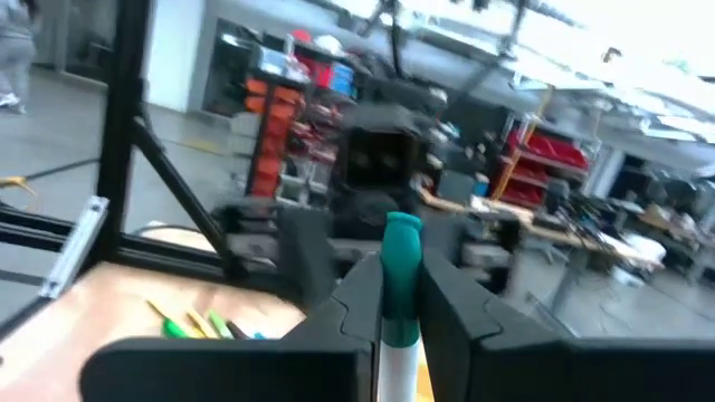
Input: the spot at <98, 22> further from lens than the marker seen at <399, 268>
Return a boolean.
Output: true
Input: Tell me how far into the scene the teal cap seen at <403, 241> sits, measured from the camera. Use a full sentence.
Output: From the viewpoint of this photo, the teal cap seen at <403, 241> is 0.09 m away.
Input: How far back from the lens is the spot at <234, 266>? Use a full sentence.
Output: The camera's distance to the spot at <234, 266> comes out to 0.61 m.
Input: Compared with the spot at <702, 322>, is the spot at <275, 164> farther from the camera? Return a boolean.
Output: false
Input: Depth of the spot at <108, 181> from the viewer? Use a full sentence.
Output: The spot at <108, 181> has a depth from the camera of 0.53 m.
